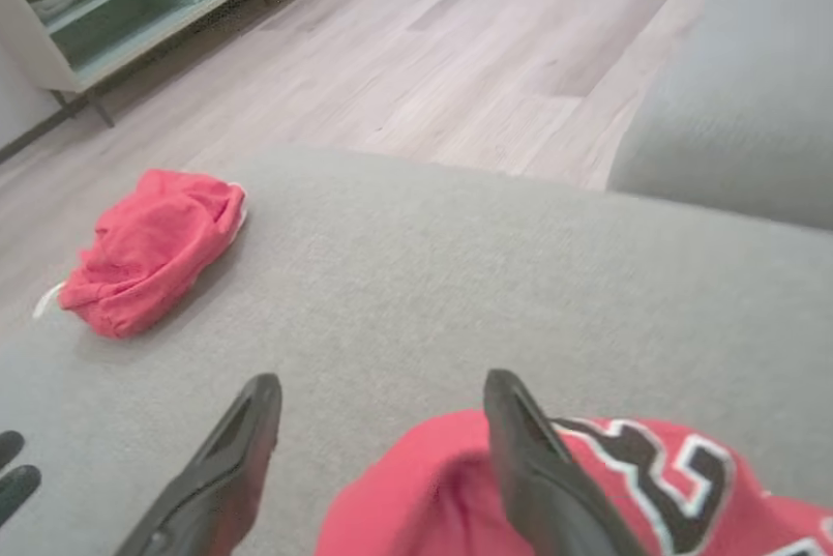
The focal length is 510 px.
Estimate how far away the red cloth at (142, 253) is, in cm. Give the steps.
Real size: about 15.7 cm
Edge pixels: (84, 318), (213, 177)
Size in the image = sqrt((213 - 84)^2 + (318 - 177)^2) = 191 px
Distance = focal length * real size / size in the image = 510 * 15.7 / 191 = 41.9 cm
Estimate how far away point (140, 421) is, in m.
0.340
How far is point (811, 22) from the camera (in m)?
0.451
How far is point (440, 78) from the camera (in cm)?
137.2
